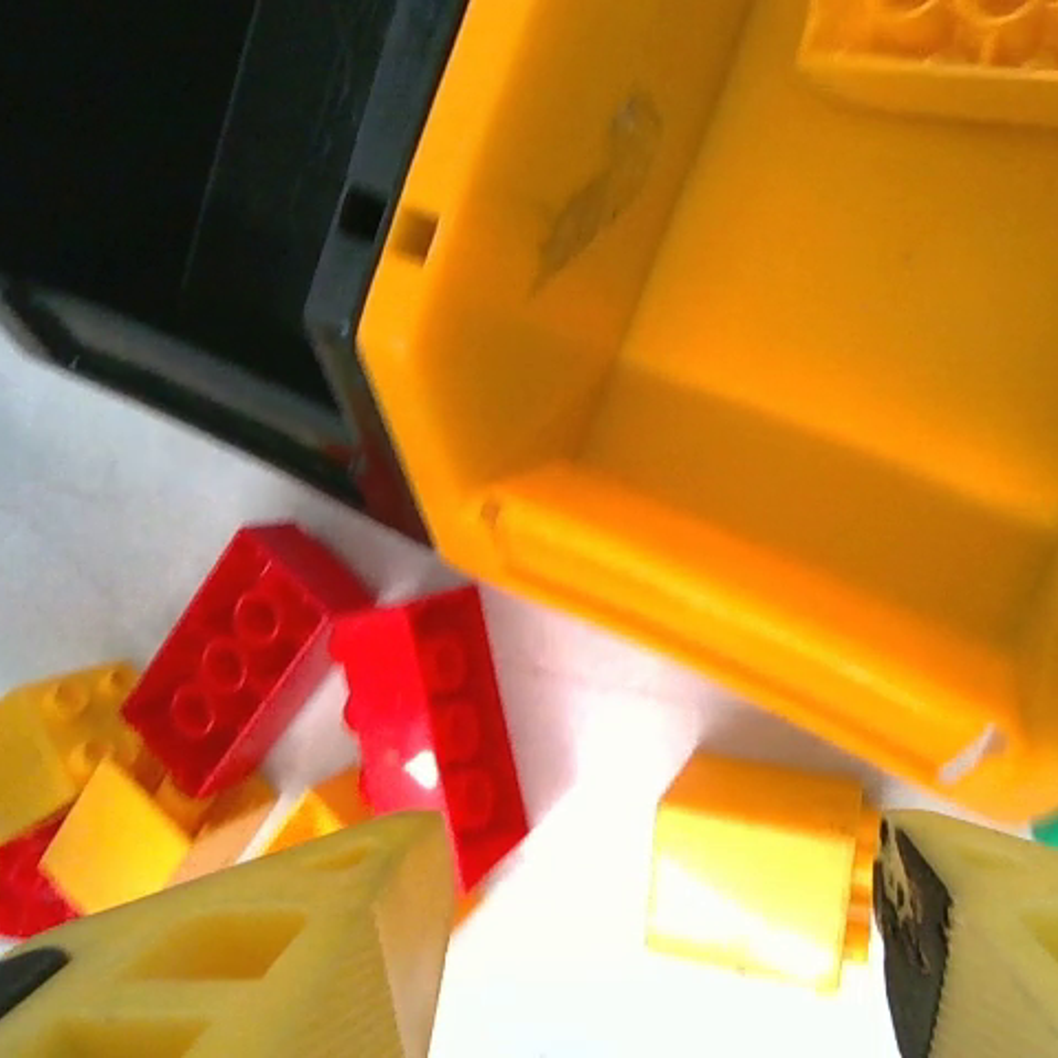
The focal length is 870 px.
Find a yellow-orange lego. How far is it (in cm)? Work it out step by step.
Pixel: (27, 754)
Edges: (17, 689), (75, 795)
Apparent size = √((75 - 17)² + (795 - 689)²) = 121 px
Actual size ≈ 3.1 cm
Distance = focal length × actual size / apparent size = 870 × 3.1 / 121 = 22.3 cm
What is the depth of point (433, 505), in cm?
15.6
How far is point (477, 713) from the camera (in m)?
0.202
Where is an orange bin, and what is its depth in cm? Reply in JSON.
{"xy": [929, 417], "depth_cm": 17.4}
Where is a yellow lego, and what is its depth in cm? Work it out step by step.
Pixel: (761, 847)
Edges: (746, 970), (781, 769)
Apparent size = √((781 - 746)² + (970 - 769)²) = 204 px
Actual size ≈ 4.1 cm
Distance = focal length × actual size / apparent size = 870 × 4.1 / 204 = 17.5 cm
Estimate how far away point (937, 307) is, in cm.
17.2
